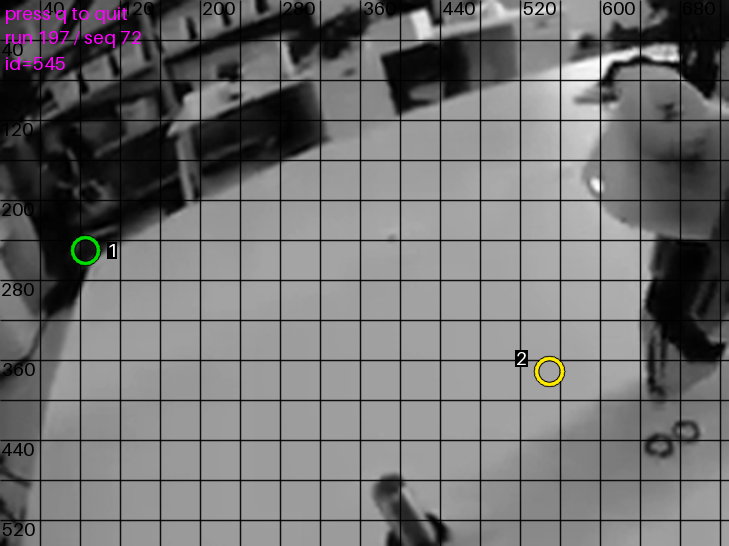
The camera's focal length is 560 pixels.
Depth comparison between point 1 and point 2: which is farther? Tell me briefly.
Seen from the camera, of point 1 and point 2 the further one is point 1.

